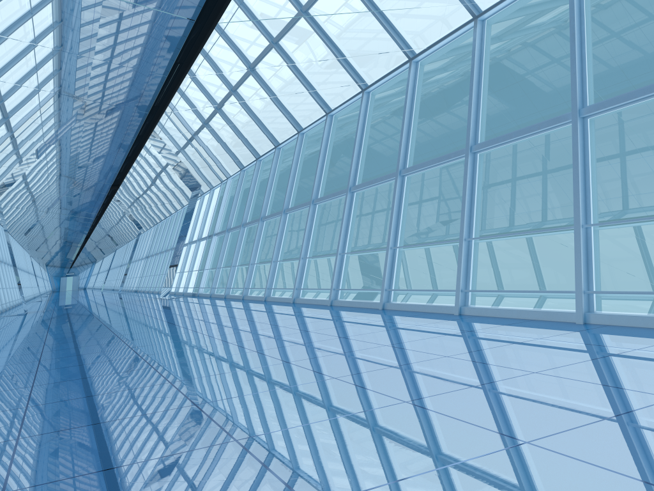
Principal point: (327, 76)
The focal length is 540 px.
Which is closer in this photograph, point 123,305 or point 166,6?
point 166,6

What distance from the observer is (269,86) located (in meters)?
9.86

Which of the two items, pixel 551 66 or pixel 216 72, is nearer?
pixel 216 72

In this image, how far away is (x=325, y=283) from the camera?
31.7m

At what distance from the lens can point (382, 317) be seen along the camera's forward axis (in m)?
7.64

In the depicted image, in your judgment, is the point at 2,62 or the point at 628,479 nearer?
the point at 628,479

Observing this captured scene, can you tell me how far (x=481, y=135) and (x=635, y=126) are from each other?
17.7m

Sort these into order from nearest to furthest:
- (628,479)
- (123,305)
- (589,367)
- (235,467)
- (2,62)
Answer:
(628,479) < (235,467) < (589,367) < (2,62) < (123,305)

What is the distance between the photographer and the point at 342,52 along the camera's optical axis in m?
9.00

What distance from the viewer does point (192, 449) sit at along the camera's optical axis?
8.65ft

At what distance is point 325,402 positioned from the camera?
3.29 metres

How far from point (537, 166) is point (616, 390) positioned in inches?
1985

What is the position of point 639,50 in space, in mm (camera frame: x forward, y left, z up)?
(55791, -32256, 2680)

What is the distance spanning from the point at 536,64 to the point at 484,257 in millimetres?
20695

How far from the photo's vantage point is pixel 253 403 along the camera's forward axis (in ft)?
11.2

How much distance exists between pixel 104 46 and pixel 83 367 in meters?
3.76

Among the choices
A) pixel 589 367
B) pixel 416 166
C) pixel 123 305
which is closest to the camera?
pixel 589 367

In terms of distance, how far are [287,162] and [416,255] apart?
1164cm

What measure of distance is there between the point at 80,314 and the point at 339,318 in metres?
10.5

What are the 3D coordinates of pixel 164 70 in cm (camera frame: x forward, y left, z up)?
(769, 231, 10)

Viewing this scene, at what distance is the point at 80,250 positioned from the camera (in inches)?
1943

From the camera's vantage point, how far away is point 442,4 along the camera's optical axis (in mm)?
7933

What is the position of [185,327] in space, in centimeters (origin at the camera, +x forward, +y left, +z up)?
(876, 229, -406)
